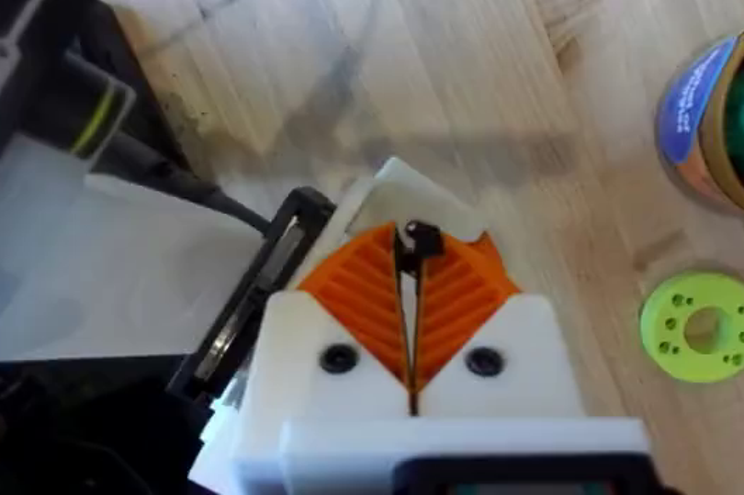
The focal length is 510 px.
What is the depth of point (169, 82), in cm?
38.9
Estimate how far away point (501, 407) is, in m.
0.120
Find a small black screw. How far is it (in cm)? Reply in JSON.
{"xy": [341, 355], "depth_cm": 13.8}
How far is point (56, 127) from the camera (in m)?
0.118
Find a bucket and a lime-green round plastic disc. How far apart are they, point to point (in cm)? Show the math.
Bucket: at (694, 101), depth ~ 32.4 cm
Lime-green round plastic disc: at (687, 293), depth ~ 39.1 cm
Gap in the image plane ~ 13.3 cm
Depth gap = 39.1 - 32.4 = 6.7 cm
Total distance = sqrt(gap in the image plane**2 + depth gap**2) = sqrt(13.3**2 + 6.7**2) = 14.9 cm
